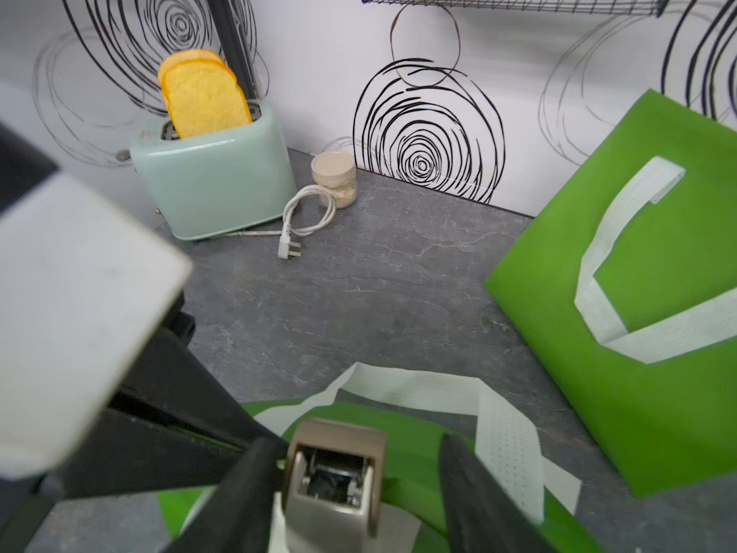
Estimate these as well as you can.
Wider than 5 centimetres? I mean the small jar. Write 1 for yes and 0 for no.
1
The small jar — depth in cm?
53.6 centimetres
